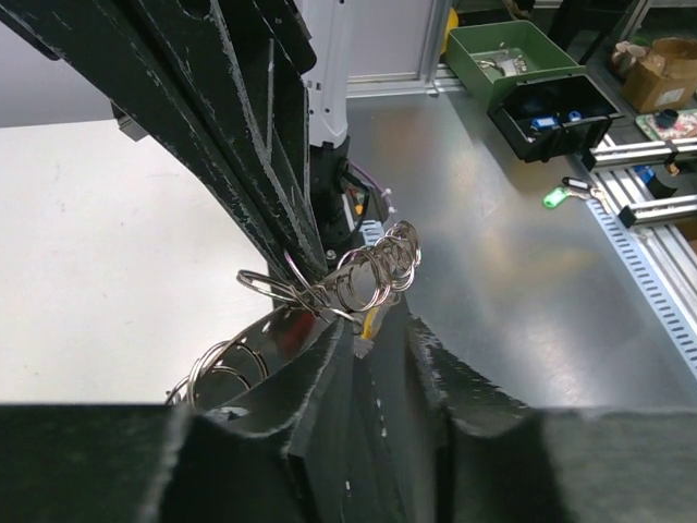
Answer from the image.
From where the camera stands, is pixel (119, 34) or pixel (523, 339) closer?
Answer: pixel (119, 34)
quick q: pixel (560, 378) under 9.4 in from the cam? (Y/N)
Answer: N
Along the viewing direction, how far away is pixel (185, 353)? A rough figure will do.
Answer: 22 in
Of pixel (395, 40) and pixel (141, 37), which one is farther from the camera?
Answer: pixel (395, 40)
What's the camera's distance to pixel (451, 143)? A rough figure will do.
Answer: 31 in
